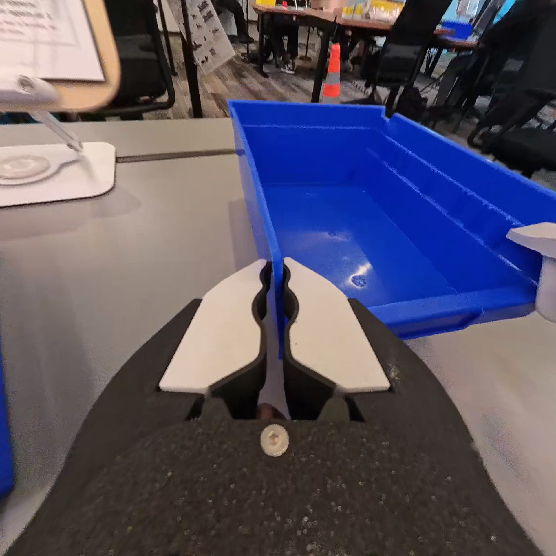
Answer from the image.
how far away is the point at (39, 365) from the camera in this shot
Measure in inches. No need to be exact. Around 7 inches.
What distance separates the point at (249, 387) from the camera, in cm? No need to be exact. Around 7 centimeters.
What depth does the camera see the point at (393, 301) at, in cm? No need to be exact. Around 22 centimeters.
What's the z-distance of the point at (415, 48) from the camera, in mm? Around 2119 millimeters.
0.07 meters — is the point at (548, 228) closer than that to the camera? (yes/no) No.
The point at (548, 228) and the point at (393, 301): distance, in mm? Around 110 millimeters.
